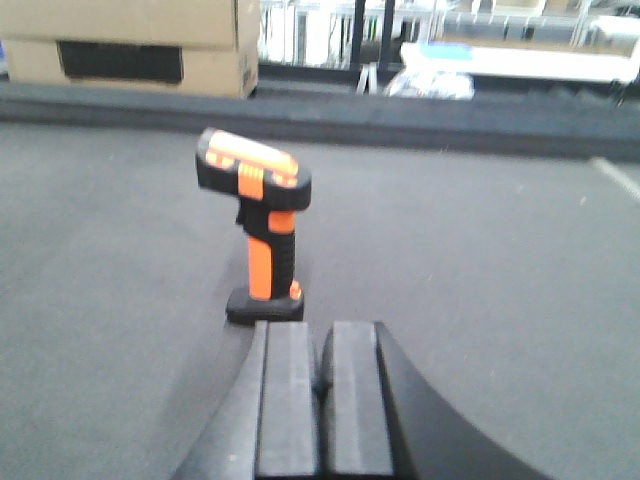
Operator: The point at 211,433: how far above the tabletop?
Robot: It's 253 millimeters up.
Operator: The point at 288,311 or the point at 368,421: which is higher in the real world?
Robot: The point at 368,421 is higher.
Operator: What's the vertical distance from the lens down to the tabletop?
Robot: It's 321 millimeters up.
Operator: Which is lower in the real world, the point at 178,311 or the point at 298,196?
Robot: The point at 178,311 is lower.
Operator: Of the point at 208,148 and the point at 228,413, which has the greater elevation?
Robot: The point at 228,413 is higher.
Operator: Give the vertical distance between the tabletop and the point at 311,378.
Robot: Its height is 252 millimeters.
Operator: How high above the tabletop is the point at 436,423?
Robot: It's 256 millimeters up.
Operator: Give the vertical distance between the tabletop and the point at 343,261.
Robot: Its height is 0 millimeters.
